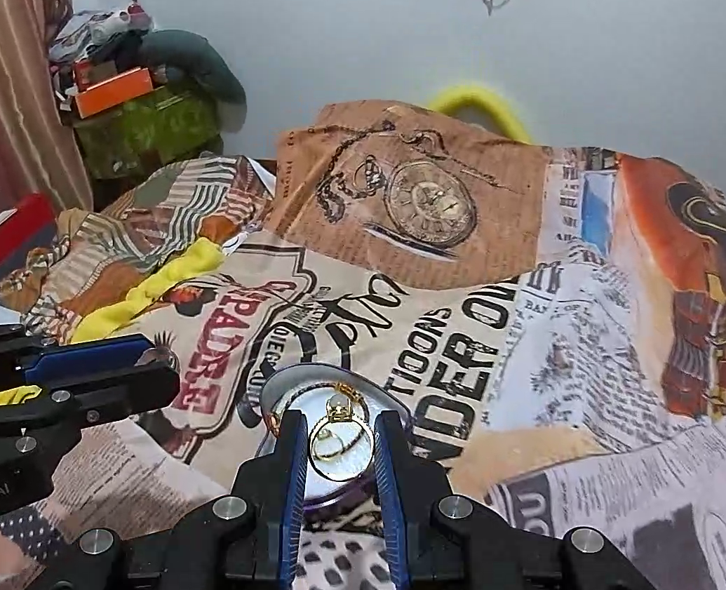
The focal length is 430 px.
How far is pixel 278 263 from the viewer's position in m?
0.53

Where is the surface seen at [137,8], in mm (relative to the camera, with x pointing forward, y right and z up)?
(1260, -852, 1147)

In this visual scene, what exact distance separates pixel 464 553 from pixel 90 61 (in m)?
1.77

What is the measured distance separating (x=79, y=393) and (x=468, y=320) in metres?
0.29

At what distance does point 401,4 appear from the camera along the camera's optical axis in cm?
112.6

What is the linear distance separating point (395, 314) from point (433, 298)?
0.06m

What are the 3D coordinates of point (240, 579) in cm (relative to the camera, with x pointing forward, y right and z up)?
(6.1, -2.1, -4.9)

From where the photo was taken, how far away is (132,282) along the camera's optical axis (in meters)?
0.74

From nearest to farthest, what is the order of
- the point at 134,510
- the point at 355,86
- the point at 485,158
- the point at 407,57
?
the point at 134,510 → the point at 485,158 → the point at 407,57 → the point at 355,86

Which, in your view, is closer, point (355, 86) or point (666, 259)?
point (666, 259)

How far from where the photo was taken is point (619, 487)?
207mm

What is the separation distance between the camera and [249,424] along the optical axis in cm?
29.5

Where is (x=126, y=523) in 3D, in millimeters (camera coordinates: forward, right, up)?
(223, -153, -148)

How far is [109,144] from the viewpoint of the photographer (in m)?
1.37

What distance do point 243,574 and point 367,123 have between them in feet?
2.04

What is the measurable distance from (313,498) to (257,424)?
0.09 m

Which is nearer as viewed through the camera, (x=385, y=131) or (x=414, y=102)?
(x=385, y=131)

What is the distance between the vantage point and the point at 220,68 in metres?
1.40

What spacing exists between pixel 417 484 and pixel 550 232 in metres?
0.55

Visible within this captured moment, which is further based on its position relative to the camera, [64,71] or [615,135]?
[64,71]

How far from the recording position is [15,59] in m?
1.11

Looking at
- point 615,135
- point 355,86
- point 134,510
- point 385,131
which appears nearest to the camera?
point 134,510

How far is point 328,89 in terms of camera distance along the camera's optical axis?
1.42 metres
